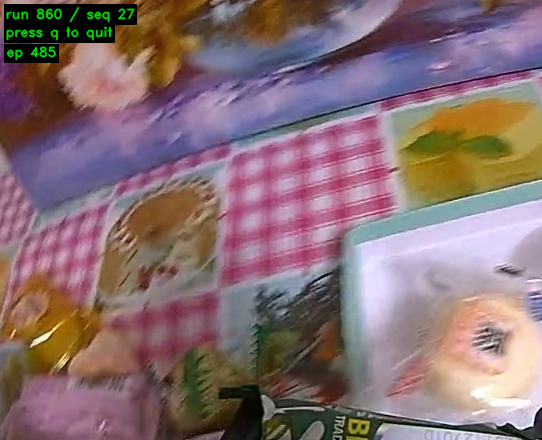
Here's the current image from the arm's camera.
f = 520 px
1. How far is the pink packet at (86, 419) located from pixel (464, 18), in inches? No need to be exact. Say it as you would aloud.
fourteen inches
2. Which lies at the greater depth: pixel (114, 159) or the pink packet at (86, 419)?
pixel (114, 159)
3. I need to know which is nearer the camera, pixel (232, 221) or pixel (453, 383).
pixel (453, 383)
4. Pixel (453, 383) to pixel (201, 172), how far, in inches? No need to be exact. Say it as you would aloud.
eleven inches
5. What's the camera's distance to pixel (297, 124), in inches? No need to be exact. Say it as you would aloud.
sixteen inches
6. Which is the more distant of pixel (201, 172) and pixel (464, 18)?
pixel (201, 172)
